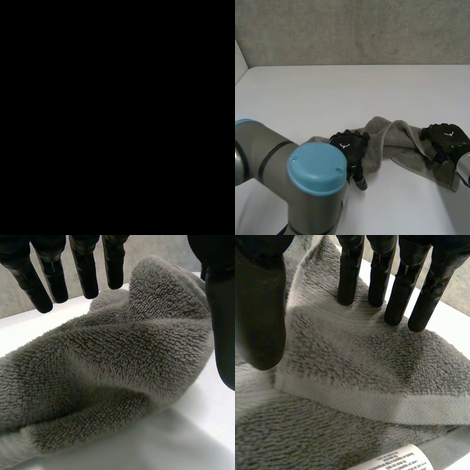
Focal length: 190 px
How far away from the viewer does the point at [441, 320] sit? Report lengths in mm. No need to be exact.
519 mm

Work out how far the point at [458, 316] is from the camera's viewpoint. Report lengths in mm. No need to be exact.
567 mm

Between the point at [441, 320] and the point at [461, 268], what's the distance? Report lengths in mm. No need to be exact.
185 mm

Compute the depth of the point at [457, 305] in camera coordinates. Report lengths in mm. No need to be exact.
604 mm

